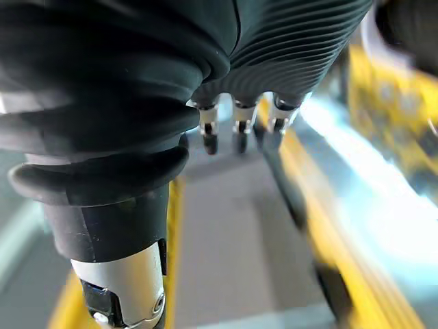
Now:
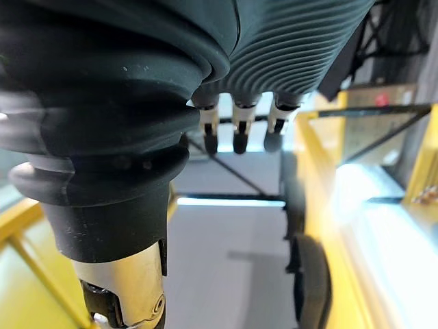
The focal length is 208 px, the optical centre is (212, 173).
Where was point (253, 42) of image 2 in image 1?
on the gripper
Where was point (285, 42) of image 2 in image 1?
on the gripper
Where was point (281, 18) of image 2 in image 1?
on the gripper
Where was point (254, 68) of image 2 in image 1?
on the gripper
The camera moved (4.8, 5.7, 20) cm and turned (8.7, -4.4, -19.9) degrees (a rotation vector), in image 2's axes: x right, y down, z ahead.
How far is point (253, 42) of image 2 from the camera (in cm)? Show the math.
In image 1: it moves with the camera, so can't triangulate
Estimated depth ≈ 7.9 cm
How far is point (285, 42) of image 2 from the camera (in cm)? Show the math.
In image 1: it moves with the camera, so can't triangulate
Estimated depth ≈ 8.0 cm
